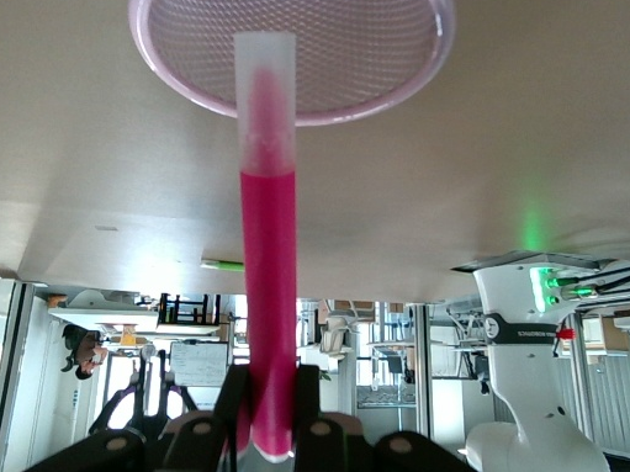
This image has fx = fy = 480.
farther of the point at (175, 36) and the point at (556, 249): The point at (556, 249)
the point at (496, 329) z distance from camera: 0.800 metres
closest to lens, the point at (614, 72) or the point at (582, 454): The point at (614, 72)
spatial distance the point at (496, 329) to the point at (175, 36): 0.764 metres
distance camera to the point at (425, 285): 1.127 metres
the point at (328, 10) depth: 0.162 metres
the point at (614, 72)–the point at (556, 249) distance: 0.530 metres
